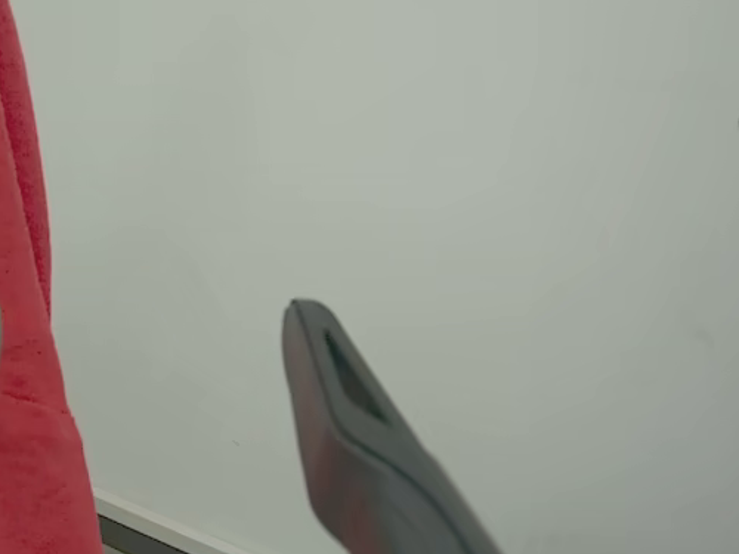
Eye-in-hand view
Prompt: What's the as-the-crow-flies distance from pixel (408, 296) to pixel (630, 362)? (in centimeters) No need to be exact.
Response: 18

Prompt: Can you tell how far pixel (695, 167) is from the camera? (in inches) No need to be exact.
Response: 25

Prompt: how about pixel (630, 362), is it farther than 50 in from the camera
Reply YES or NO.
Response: NO

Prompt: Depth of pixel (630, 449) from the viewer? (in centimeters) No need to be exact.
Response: 69

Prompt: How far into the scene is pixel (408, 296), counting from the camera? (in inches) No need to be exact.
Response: 27

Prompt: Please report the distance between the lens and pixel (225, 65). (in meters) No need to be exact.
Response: 0.67

